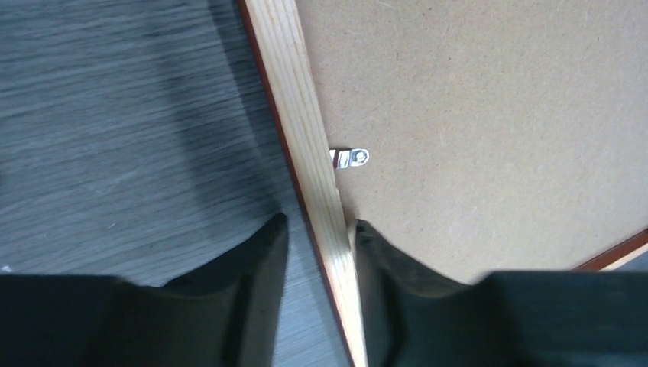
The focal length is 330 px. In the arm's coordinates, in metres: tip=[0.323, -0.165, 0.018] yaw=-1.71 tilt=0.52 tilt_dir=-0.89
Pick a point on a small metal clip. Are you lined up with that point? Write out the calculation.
Small metal clip: at (351, 157)
Where the gripper would land: (316, 224)
Error right in the image ≈ 0.018 m
Error up in the image ≈ 0.030 m
Image right, in the arm's axes = (cos(yaw), sin(yaw)) = (cos(-1.71), sin(-1.71)) = (-0.139, -0.990)
Image up, in the arm's axes = (-sin(yaw), cos(yaw)) = (0.990, -0.139)
Move = error right · image right + error up · image up = 0.018 · (-0.139, -0.990) + 0.030 · (0.990, -0.139) = (0.027, -0.022) m
Goal = tip + move = (0.323, -0.165) + (0.027, -0.022) = (0.350, -0.187) m
Length of the move = √(0.027² + (-0.022)²) = 0.035 m
Lined up (within 0.02 m)? 0.035 ≥ 0.02, so no
